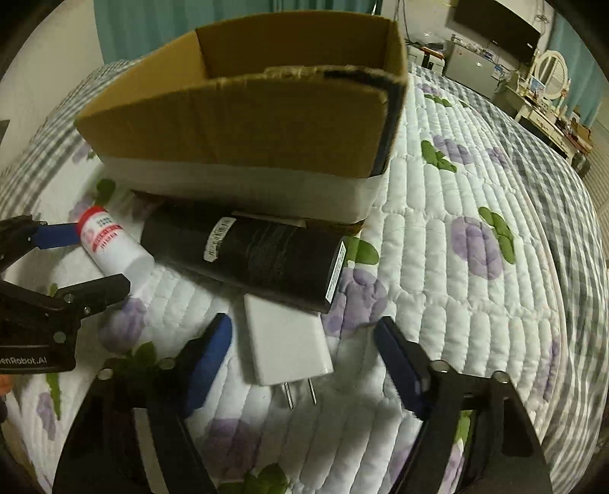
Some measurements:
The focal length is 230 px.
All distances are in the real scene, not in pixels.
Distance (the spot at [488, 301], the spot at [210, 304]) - 18 cm
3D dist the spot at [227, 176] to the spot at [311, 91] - 7 cm
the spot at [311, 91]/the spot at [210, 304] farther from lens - the spot at [210, 304]
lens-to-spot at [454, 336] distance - 11 cm
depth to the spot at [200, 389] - 7 cm
